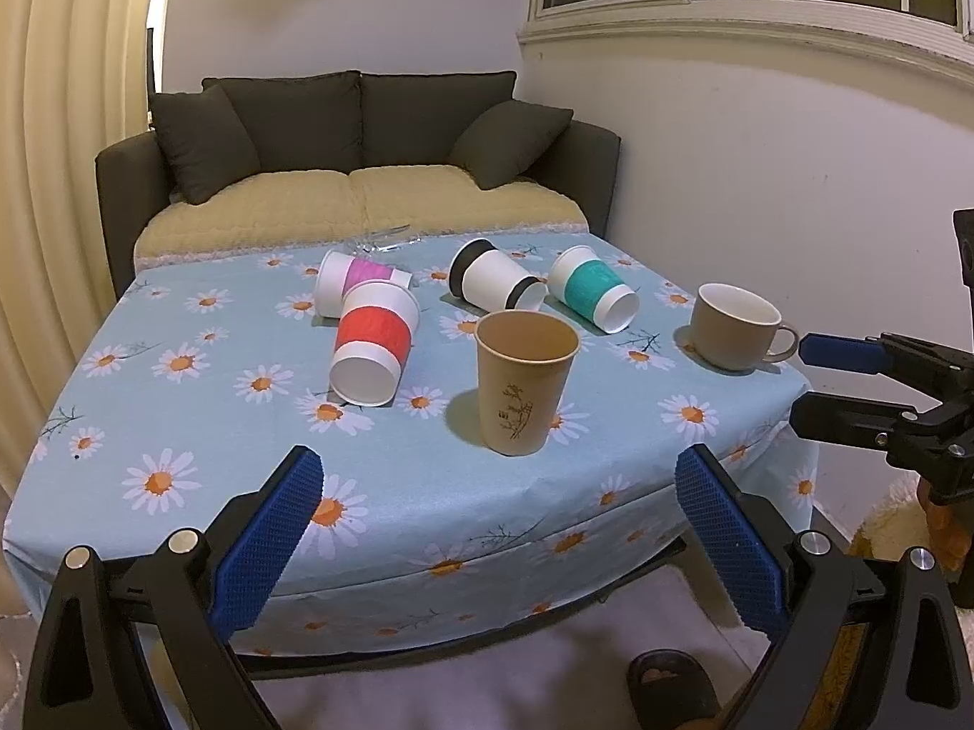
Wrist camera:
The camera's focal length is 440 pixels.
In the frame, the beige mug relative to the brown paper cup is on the right.
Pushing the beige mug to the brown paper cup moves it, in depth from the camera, closer
